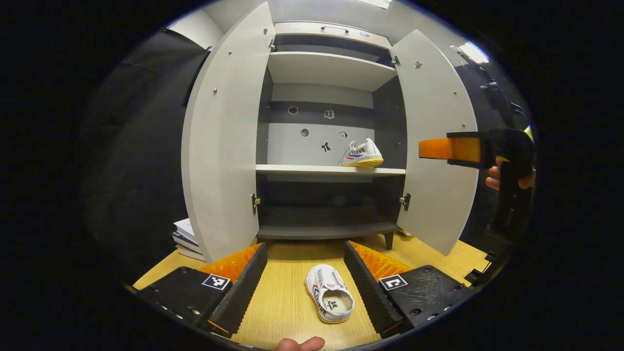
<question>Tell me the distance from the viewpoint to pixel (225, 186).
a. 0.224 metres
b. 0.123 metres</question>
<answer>a. 0.224 metres</answer>
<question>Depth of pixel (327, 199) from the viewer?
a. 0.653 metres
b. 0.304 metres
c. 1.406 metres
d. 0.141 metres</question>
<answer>a. 0.653 metres</answer>
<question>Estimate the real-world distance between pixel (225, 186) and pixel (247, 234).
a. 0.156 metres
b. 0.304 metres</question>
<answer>a. 0.156 metres</answer>
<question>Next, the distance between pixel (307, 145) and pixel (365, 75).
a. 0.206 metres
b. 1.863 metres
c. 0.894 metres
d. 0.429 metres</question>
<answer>d. 0.429 metres</answer>
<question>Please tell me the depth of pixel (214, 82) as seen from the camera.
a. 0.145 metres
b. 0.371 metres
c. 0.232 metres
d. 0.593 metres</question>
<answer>a. 0.145 metres</answer>
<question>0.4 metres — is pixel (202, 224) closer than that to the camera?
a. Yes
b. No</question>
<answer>a. Yes</answer>
